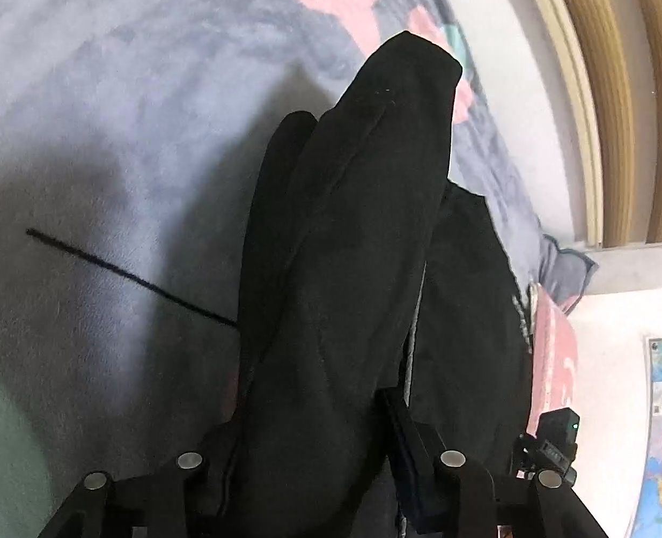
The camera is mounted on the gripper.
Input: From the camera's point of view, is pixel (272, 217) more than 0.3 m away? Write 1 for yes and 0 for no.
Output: 0
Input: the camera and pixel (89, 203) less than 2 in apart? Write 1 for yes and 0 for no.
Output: 0
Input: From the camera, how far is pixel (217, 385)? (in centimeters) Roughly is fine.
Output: The depth is 12 cm.
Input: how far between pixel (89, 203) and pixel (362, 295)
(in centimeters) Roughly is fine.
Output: About 10 cm apart.
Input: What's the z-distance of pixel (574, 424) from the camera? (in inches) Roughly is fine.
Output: The camera is 13 in from pixel (574, 424).
